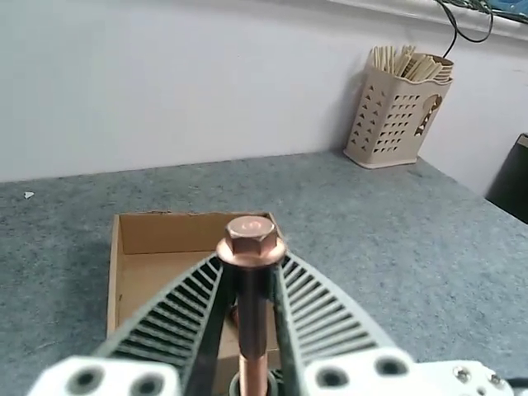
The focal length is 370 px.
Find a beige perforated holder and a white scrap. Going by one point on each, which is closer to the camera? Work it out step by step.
Beige perforated holder: at (394, 115), depth ≈ 63.4 cm
White scrap: at (29, 195), depth ≈ 41.2 cm
Compare the depths: 41.2 < 63.4
Answer: white scrap
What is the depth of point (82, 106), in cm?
42.1
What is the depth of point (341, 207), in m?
0.529
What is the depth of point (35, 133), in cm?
41.1
